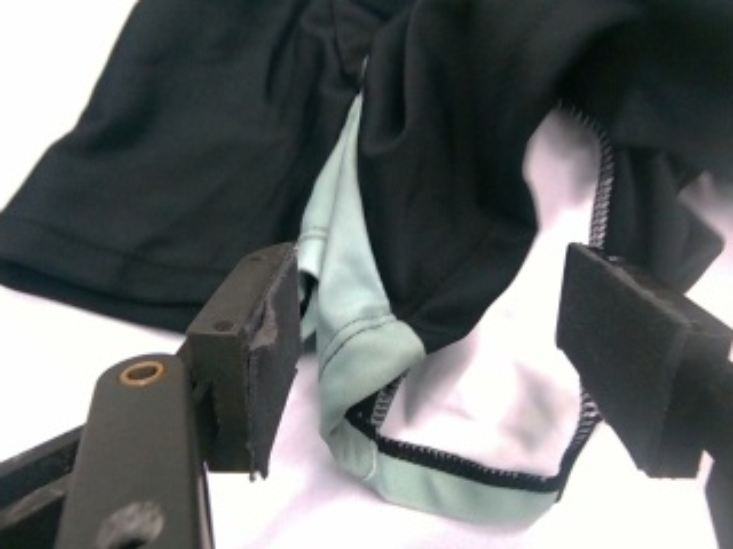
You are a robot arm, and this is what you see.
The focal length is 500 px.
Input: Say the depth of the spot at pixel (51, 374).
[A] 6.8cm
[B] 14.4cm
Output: [B] 14.4cm
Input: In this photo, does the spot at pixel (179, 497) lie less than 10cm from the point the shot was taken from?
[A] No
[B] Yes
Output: [B] Yes
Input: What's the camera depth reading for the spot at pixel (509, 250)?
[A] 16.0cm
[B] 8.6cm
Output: [A] 16.0cm
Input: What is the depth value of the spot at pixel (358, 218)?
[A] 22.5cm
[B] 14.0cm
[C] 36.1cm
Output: [B] 14.0cm
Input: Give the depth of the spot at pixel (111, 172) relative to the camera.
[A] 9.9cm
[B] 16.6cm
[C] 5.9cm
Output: [B] 16.6cm
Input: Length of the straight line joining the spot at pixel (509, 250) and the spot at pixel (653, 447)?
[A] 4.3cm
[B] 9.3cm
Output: [B] 9.3cm
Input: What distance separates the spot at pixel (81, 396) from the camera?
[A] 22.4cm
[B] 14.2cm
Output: [B] 14.2cm
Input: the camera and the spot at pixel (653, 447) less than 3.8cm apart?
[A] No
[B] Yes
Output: [A] No
